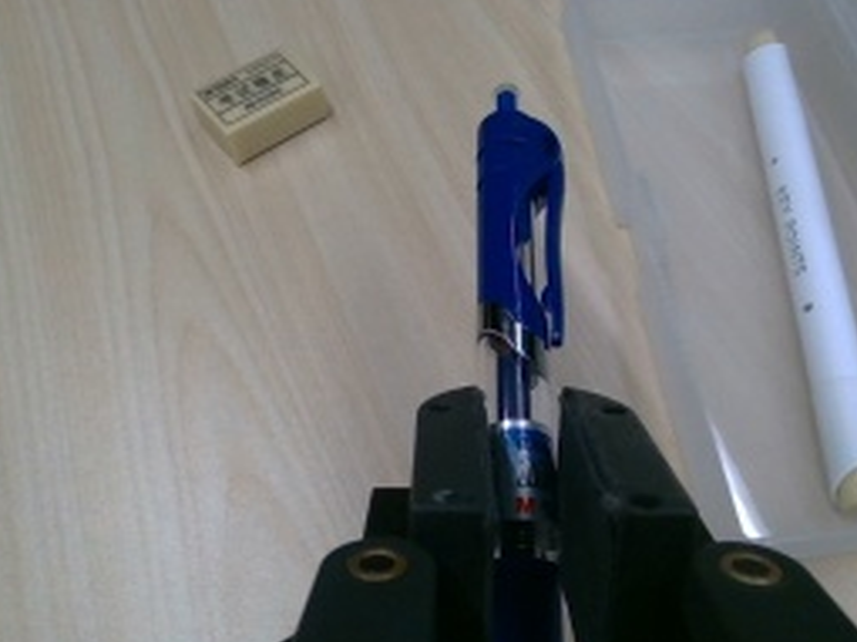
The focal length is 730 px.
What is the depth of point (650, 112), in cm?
21.9
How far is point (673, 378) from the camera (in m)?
0.18
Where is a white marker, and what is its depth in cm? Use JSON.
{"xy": [841, 384], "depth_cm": 16.1}
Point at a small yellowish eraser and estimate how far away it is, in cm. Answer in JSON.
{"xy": [267, 102], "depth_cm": 20.5}
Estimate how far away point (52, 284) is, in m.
0.19
